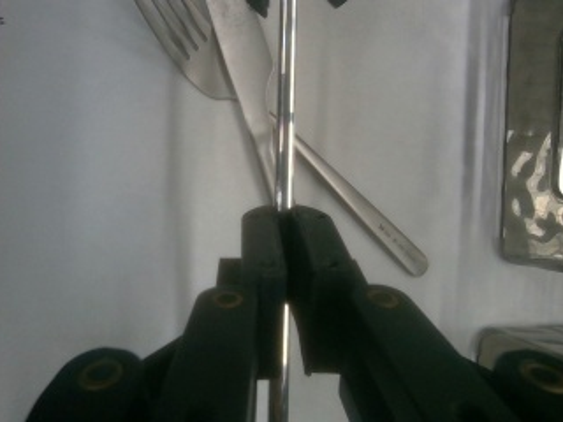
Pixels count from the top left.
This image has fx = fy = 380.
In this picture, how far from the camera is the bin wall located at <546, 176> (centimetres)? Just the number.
19.5
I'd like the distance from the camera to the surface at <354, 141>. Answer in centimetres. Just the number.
19.4
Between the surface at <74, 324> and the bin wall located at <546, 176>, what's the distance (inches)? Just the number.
9.0
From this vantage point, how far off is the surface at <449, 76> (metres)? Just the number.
0.210
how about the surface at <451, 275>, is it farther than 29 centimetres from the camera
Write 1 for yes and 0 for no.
0
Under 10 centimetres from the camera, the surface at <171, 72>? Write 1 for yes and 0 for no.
0
